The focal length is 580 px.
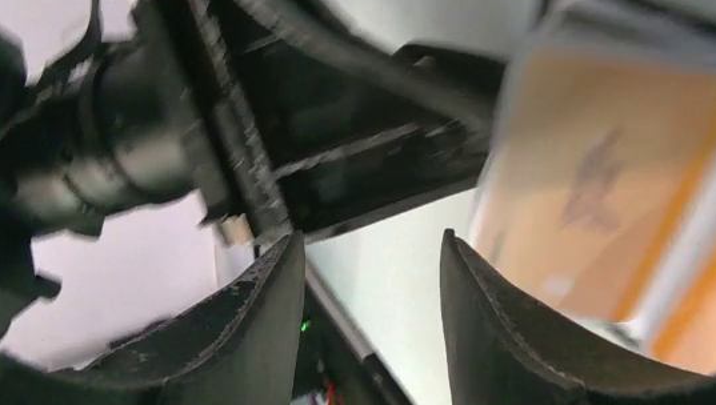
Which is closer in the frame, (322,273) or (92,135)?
(92,135)

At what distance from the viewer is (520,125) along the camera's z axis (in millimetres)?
195

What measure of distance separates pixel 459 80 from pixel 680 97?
0.254ft

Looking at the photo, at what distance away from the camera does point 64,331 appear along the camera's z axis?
0.71 m

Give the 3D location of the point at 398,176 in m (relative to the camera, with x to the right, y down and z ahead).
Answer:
(0.013, -0.008, 0.181)

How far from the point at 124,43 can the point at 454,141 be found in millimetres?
115

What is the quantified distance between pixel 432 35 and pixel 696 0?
0.382ft

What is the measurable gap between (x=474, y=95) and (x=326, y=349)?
0.30 metres

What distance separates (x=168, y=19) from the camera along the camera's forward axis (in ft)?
0.57

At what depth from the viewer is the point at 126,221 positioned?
67.3 cm

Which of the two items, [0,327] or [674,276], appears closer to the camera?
[674,276]

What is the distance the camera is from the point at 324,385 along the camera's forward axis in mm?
451

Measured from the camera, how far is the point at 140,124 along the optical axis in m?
0.19

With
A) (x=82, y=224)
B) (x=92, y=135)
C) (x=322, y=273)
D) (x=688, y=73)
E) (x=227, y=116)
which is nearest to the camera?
(x=688, y=73)

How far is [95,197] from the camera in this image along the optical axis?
21.4 cm

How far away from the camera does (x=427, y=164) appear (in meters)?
0.18

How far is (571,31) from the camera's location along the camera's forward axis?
179 millimetres

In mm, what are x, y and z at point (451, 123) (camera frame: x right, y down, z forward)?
(28, -24, 173)

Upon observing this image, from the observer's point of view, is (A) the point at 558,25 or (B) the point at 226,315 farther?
(A) the point at 558,25

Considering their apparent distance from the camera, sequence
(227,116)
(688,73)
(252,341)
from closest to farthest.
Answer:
(252,341)
(688,73)
(227,116)

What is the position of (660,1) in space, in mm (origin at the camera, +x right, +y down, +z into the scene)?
(83, -55, 151)

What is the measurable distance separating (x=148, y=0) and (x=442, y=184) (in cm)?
10.5

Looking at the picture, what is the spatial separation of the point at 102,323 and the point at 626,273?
2.298 ft
